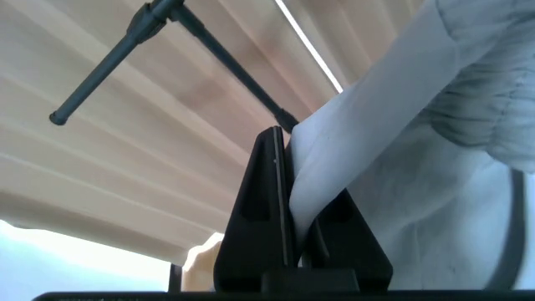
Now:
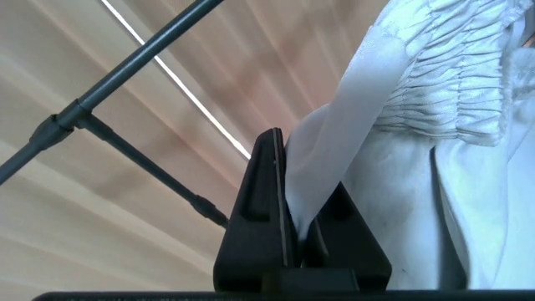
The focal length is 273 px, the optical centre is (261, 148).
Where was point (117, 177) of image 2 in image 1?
[197, 87]
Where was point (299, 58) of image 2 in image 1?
out of view
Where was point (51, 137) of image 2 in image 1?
[147, 28]
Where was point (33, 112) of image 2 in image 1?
[123, 11]
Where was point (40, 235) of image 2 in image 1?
[133, 135]
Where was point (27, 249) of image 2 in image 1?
[124, 145]
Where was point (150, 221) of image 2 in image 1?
[224, 134]
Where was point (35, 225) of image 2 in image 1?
[129, 125]
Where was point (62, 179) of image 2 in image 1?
[149, 84]
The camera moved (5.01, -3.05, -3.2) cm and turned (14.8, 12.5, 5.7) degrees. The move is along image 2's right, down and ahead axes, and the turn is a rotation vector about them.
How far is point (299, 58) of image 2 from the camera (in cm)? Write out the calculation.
Same point in image 1: out of view, so can't triangulate
Depth by eye ≈ 75.2 cm
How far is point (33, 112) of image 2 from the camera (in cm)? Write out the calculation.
Same point in image 1: (123, 11)
Lens distortion: small
Without the rotation = (123, 11) rotated by (-14.8, -12.5, -5.7) degrees = (44, 95)
Disparity in y = 95 − 112 = -17 px
Pixels from centre = 95 − 148 = -53 px
Depth = (focal length × move down − pixels from centre × move ahead) ÷ disparity = (273 × (-3.05) − (-53) × (-3.2)) ÷ (-17) = (-832.65 − 169.6) ÷ (-17) = -1002.25 ÷ (-17) = 59.0 cm
